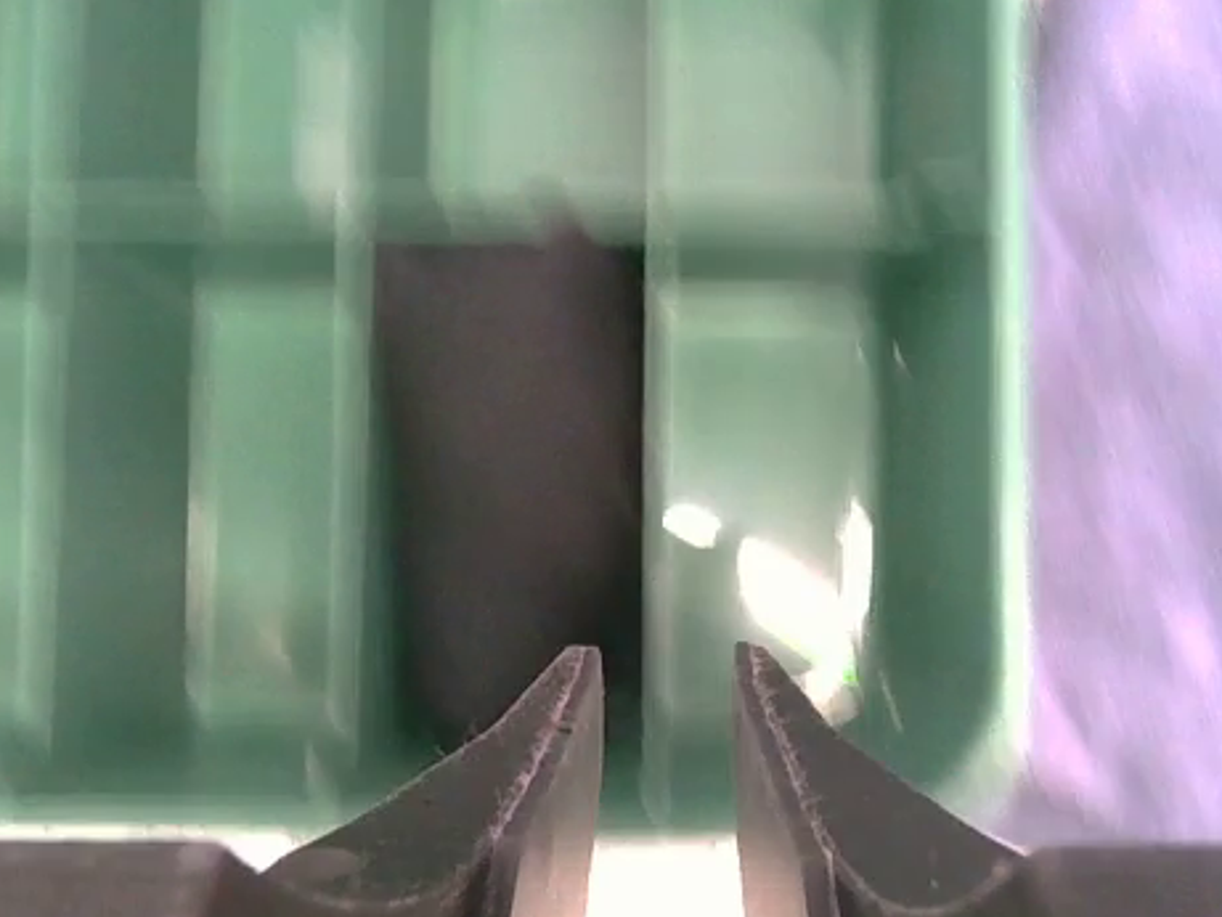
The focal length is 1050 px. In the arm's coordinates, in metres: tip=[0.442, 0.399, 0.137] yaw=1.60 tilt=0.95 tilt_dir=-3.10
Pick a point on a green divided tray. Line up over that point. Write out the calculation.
Green divided tray: pixel (133, 123)
Where the gripper would land: (677, 649)
Offset right in the picture ≈ -0.120 m
Offset up in the picture ≈ 0.116 m
Picture right, in the arm's axes = (cos(yaw), sin(yaw)) = (cos(1.60), sin(1.60)) = (-0.029, 1.000)
Picture up, in the arm's axes = (-sin(yaw), cos(yaw)) = (-1.000, -0.029)
Move = offset right · picture right + offset up · picture up = -0.120 · (-0.029, 1.000) + 0.116 · (-1.000, -0.029) = (-0.113, -0.123) m
New position = tip + move = (0.442, 0.399) + (-0.113, -0.123) = (0.329, 0.276) m
Length of the move = √((-0.113)² + (-0.123)²) = 0.167 m
Lined up to begin with (within 0.02 m)? 0.167 ≥ 0.02, so no
